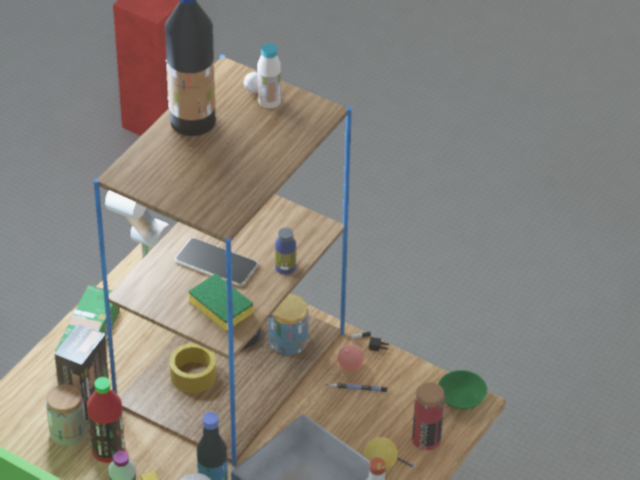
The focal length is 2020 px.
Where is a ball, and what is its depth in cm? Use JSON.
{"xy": [381, 450], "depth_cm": 404.9}
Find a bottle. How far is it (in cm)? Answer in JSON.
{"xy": [269, 77], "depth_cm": 384.9}
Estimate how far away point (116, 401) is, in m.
4.005
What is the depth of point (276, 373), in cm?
425.8
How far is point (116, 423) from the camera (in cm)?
402.4
